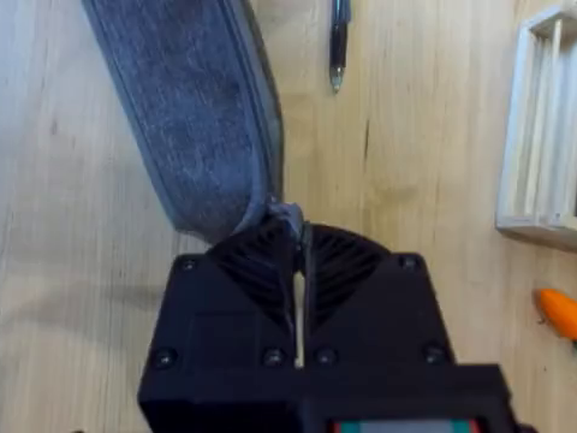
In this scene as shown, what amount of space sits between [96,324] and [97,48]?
17.1 cm

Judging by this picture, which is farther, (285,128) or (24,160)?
(285,128)

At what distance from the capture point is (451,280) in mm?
349

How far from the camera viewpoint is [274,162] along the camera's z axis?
22.4cm

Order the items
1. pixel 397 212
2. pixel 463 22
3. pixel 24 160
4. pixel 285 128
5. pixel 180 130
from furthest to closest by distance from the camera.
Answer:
pixel 463 22 > pixel 397 212 > pixel 285 128 > pixel 24 160 > pixel 180 130

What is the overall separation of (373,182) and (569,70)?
0.636ft

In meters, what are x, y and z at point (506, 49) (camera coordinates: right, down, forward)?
(0.191, -0.146, 0.380)

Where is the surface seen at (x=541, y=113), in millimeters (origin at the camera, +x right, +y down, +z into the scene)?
(216, -88, 370)

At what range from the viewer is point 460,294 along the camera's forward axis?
35.1 cm

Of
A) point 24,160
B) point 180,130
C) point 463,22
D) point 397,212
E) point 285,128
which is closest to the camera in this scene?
point 180,130

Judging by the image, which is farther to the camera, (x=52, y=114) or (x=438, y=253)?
(x=438, y=253)

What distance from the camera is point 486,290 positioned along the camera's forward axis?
359mm

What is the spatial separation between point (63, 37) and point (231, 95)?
13.4 centimetres

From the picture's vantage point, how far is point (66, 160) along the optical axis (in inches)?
10.62

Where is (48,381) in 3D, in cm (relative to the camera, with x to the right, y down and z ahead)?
(-13.9, 9.6, 26.0)

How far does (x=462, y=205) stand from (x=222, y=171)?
0.21 m

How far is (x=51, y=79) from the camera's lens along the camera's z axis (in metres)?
0.27

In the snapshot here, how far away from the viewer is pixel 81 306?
267 mm

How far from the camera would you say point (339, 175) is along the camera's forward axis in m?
0.32

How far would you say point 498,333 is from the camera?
361 millimetres

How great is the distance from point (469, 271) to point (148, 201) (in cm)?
25.3

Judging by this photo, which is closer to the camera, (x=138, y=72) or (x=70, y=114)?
(x=138, y=72)

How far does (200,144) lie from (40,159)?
0.344 feet
